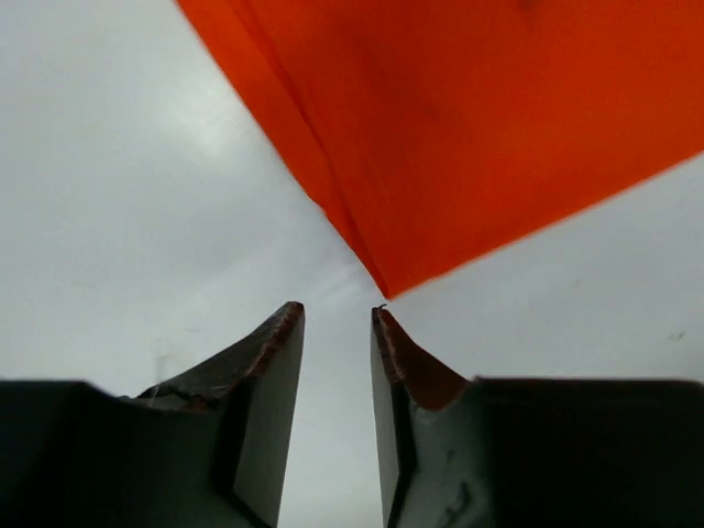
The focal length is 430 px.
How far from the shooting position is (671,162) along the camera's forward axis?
183mm

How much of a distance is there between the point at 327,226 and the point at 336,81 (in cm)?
6.0

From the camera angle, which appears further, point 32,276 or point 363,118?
point 32,276

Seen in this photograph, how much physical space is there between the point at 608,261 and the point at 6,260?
0.924 feet

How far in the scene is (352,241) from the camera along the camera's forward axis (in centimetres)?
19.6

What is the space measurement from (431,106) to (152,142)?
111 mm

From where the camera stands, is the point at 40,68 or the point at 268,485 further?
the point at 40,68

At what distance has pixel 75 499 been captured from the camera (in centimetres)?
3.4

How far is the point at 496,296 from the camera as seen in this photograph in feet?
0.708

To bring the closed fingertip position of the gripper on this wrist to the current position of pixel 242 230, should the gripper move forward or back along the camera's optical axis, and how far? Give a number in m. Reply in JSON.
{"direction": "forward", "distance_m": 0.042}

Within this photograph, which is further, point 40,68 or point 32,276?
point 32,276

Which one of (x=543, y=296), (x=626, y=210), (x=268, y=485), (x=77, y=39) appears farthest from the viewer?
(x=543, y=296)

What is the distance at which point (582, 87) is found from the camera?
0.162 m

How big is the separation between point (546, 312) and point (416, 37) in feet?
0.485

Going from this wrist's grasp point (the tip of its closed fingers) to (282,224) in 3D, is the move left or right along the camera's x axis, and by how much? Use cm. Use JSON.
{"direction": "left", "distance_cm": 2.5}

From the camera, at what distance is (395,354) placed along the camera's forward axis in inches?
3.85

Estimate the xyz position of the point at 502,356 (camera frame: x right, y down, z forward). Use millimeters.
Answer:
(82, 49, 237)

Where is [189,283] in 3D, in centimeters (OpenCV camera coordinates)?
(-7.7, 0.7, 20.4)

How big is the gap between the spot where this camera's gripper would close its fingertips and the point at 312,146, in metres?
0.069

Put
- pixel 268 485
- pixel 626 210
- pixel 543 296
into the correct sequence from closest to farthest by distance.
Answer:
pixel 268 485 < pixel 626 210 < pixel 543 296

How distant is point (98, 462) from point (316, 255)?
165 millimetres

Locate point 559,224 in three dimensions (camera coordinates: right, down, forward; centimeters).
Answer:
(9.5, -2.0, 19.7)

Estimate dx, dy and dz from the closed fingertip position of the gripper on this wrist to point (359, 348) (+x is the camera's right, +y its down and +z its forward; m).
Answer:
(0.010, 0.026, 0.079)

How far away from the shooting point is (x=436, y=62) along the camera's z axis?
15.8 cm

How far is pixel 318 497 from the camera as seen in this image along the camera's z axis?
29.4 cm

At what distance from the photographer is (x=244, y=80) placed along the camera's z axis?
160 mm

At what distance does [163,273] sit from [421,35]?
149mm
